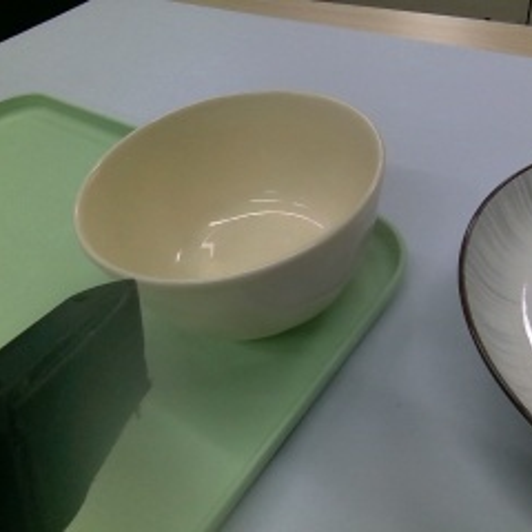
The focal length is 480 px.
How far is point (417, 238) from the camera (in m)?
0.24
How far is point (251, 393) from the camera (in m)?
0.19
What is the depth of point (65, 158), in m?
0.33
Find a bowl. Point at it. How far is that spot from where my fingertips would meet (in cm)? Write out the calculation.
Where the fingertips would meet: pixel (361, 293), depth ≈ 11.2 cm
Bowl: pixel (231, 209), depth ≈ 25.1 cm
Forward = object depth − fingertip depth = 25.1 − 11.2 = 13.9 cm
Right of the fingertips ≈ -5.6 cm
Down from the fingertips ≈ -3.6 cm
Straight-line distance = √(forward² + right² + down²) = √(13.9² + (-5.6)² + (-3.6)²) = 15.4 cm
